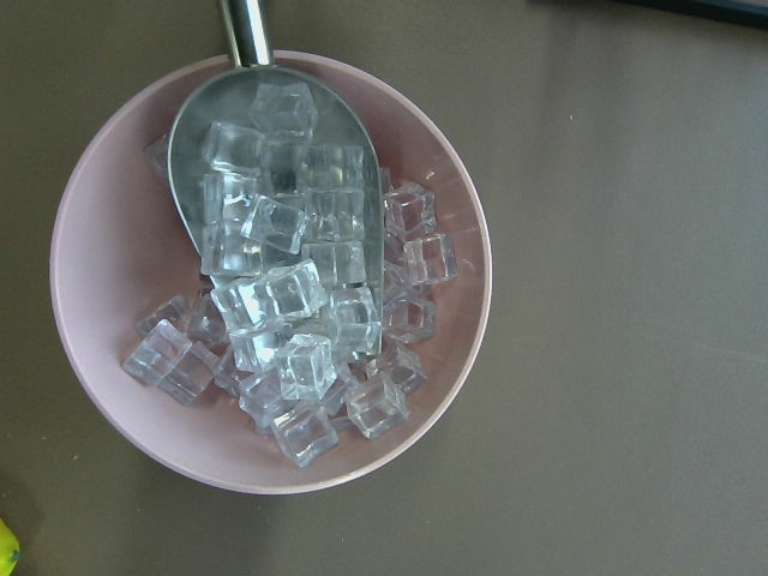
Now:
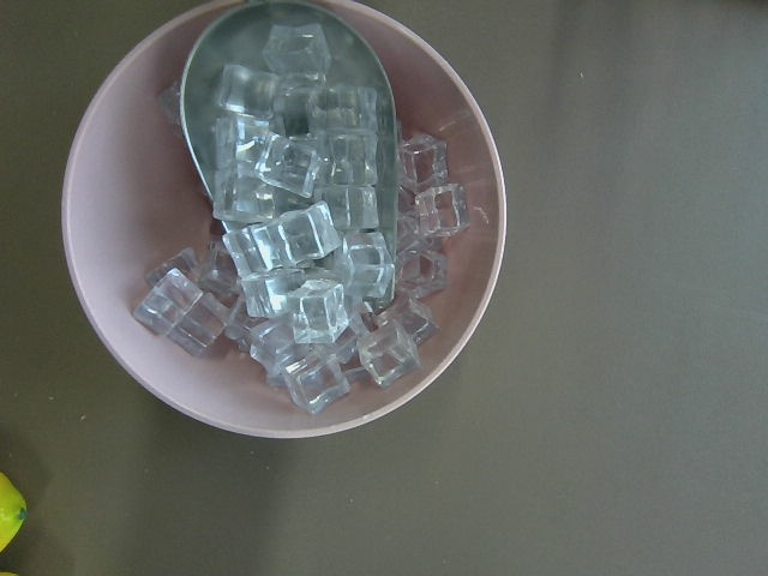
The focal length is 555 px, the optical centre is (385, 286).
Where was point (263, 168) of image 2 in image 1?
[250, 227]
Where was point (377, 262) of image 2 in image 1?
[364, 319]
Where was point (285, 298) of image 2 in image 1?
[272, 353]
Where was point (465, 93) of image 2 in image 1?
[450, 151]
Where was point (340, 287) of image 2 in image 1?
[327, 342]
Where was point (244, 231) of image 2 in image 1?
[231, 288]
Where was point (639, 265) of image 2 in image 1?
[629, 307]
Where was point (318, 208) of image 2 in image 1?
[305, 267]
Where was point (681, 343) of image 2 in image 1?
[671, 384]
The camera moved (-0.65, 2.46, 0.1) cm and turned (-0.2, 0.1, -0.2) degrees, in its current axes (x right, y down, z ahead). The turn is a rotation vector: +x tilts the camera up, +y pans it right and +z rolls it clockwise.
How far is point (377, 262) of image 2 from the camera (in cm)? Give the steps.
Match in image 1: (364, 319)
Lens distortion: small
Corrected for the turn = (364, 319) rotated by (0.2, -0.1, 0.2) degrees = (363, 317)
Shift in y = 317 − 262 = 55 px
Pixels from centre = 317 − 286 = 31 px
Depth = (focal length × move down − pixels from centre × move ahead) / shift = (555 × 2.46 − 31 × 0.1) / 55 = (1365.3 − 3.1) / 55 = 1362.2 / 55 = 24.8 cm
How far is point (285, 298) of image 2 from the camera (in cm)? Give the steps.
Match in image 1: (272, 353)
Lens distortion: small
Corrected for the turn = (272, 353) rotated by (0.2, -0.1, 0.2) degrees = (271, 351)
Shift in y = 351 − 298 = 53 px
Pixels from centre = 351 − 286 = 65 px
Depth = (focal length × move down − pixels from centre × move ahead) / shift = (555 × 2.46 − 65 × 0.1) / 53 = (1365.3 − 6.5) / 53 = 1358.8 / 53 = 25.6 cm
